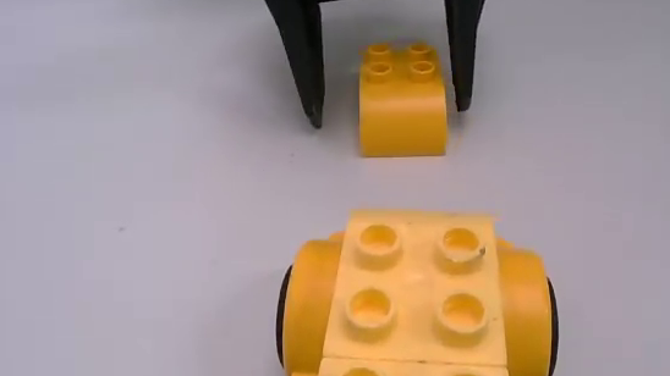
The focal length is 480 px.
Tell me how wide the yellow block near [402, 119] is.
32mm wide.

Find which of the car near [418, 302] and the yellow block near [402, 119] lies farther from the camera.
It would be the yellow block.

